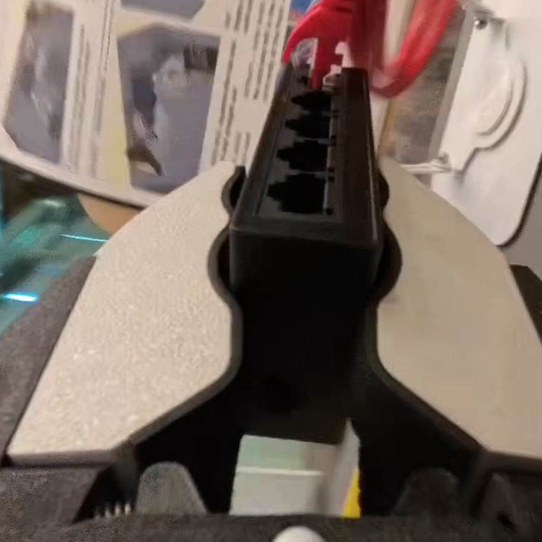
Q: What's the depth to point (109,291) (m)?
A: 0.089 m.
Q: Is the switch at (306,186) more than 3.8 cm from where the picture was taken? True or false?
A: True.
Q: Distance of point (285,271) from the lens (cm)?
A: 8.4 cm.
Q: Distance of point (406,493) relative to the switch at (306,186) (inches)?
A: 2.1 in.
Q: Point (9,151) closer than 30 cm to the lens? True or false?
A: False.
